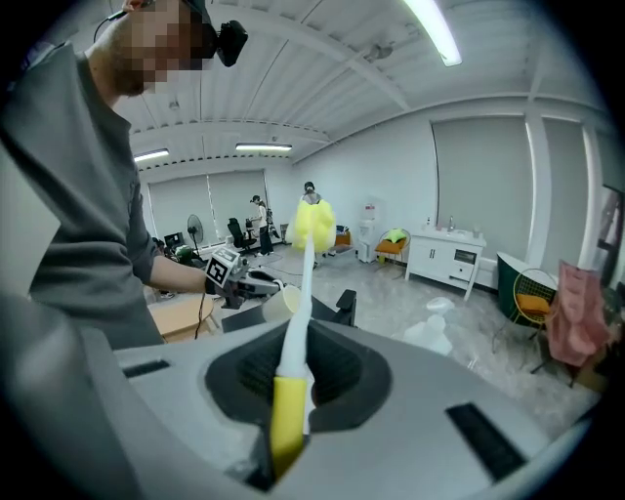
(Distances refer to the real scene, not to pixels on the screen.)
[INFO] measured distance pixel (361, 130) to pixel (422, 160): 1.40 meters
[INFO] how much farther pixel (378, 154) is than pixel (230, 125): 0.43 meters
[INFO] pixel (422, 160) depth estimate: 1.80 meters
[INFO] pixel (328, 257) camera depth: 3.38 meters
